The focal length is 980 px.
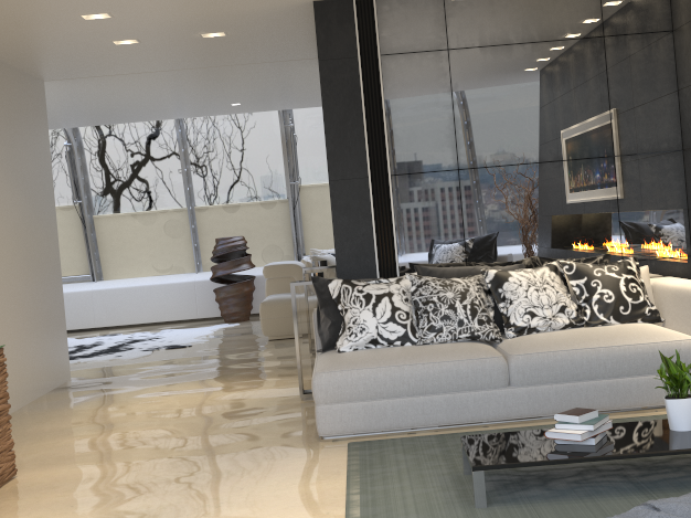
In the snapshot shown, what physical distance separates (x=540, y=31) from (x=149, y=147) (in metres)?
8.73

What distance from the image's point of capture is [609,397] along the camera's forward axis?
5.77 metres

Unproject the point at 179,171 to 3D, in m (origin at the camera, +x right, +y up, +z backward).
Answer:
(-2.51, 1.32, -14.78)

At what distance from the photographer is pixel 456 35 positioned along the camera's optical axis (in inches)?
279

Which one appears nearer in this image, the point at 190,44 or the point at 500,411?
the point at 500,411

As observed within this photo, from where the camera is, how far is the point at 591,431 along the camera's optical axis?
4.37 m

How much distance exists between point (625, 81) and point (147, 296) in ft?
30.5

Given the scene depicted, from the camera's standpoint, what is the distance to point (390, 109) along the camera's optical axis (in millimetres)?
7094

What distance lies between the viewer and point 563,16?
7079 mm

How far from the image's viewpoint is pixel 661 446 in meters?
4.22

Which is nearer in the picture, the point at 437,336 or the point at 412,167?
the point at 437,336

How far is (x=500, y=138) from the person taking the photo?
711 centimetres

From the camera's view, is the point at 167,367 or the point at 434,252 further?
the point at 167,367

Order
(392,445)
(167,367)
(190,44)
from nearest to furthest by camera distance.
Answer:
(392,445) → (190,44) → (167,367)

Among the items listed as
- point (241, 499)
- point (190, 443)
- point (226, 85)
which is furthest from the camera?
point (226, 85)

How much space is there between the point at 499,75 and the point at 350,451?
3104 mm

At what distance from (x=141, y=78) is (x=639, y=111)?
5059 millimetres

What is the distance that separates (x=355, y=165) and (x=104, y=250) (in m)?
8.83

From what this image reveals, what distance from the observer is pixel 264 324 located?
1132 centimetres

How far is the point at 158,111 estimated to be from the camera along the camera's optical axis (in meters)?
12.4

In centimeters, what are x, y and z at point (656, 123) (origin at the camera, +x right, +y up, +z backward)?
(228, 99, -711)

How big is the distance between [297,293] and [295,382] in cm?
117

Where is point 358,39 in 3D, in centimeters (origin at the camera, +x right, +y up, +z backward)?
(9, 160, -708)
